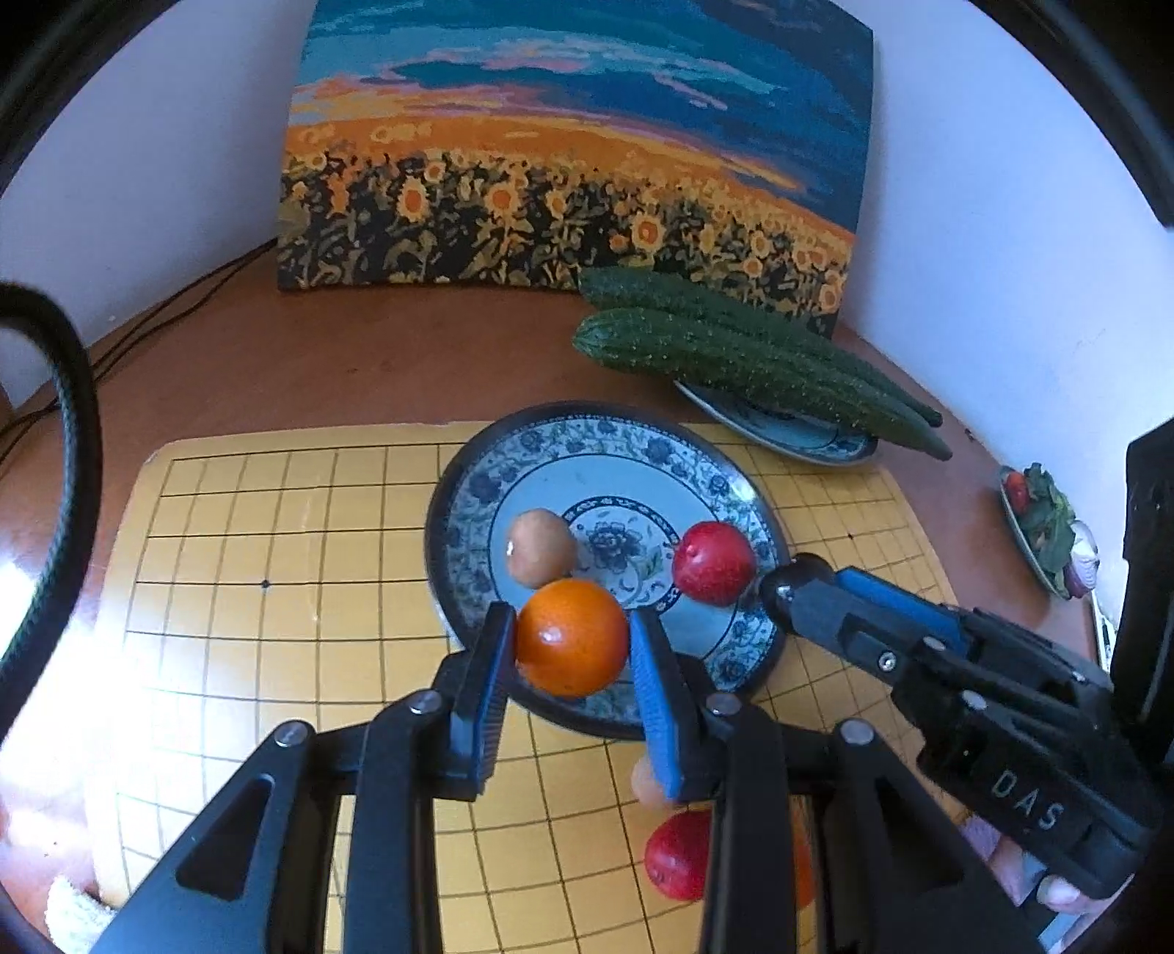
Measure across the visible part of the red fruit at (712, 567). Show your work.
Actual size ≈ 3.1 cm
Opposite edges: (696, 601), (734, 526)
Size in pixels = √((734 − 696)² + (601 − 526)²) = 84 px
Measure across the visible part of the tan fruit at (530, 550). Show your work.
Actual size ≈ 2.4 cm
Opposite edges: (506, 561), (572, 533)
Size in pixels = √((572 − 506)² + (561 − 533)²) = 72 px
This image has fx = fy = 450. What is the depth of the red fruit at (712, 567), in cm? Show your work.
Depth = focal length × actual size ÷ size in pixels = 450 × 3.1 ÷ 84 = 16.6 cm
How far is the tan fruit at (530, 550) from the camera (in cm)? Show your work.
Depth = focal length × actual size ÷ size in pixels = 450 × 2.4 ÷ 72 = 15.0 cm
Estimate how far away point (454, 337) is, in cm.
25.7
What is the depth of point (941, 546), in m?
0.237
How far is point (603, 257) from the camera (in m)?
0.299
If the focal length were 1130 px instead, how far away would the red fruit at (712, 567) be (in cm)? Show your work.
Depth = focal length × actual size ÷ size in pixels = 1130 × 3.1 ÷ 84 = 41.7 cm
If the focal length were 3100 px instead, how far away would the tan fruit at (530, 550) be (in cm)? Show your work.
Depth = focal length × actual size ÷ size in pixels = 3100 × 2.4 ÷ 72 = 103.3 cm
